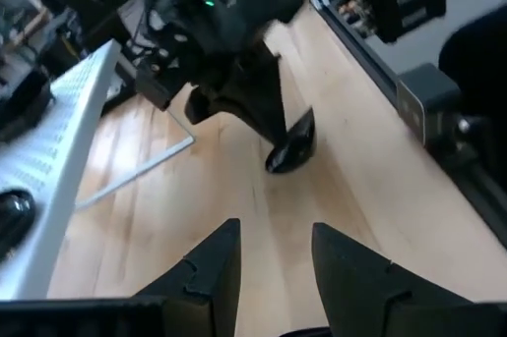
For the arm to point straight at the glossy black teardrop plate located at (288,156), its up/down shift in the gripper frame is 2.6cm down.
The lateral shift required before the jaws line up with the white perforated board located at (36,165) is 16.2cm to the left.
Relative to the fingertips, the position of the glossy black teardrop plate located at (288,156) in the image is higher.
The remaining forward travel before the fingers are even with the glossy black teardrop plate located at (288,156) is 19.0cm.
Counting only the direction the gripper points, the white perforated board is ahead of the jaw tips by 11.9cm.
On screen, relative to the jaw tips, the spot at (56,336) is lower.
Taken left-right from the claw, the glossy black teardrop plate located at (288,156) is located 2.6cm to the right.
